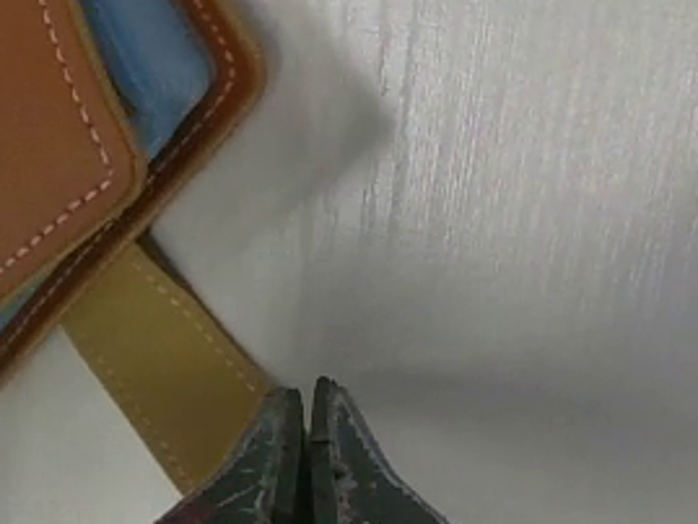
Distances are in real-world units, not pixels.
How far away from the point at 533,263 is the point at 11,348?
88mm

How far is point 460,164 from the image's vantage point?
13.6 cm

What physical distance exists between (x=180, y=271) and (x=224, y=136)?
0.026 metres

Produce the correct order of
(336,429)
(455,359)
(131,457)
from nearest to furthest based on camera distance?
(336,429)
(455,359)
(131,457)

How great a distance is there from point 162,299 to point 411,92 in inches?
2.05

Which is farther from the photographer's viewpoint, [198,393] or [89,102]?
[198,393]

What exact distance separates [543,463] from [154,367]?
0.207 ft

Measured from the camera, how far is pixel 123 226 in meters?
0.157

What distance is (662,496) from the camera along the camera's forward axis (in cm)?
13.0

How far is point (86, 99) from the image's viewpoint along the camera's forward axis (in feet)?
0.420

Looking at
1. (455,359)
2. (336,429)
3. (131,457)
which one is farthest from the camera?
(131,457)

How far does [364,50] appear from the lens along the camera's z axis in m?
0.141

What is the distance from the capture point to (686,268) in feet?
0.405

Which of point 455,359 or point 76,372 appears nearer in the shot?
point 455,359

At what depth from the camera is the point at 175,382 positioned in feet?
0.528

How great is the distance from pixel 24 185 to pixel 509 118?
0.064m

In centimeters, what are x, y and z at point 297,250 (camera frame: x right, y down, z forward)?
(-0.8, -0.2, 15.3)

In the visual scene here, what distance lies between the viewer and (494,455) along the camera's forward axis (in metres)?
0.142

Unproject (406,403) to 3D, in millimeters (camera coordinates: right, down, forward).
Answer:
(8, 21, 148)

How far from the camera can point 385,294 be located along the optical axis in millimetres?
146

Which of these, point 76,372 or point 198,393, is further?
point 76,372

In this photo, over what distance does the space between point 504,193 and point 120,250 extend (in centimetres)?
6.1

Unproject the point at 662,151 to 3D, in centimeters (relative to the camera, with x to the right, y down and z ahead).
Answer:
(3.8, -1.3, 12.2)
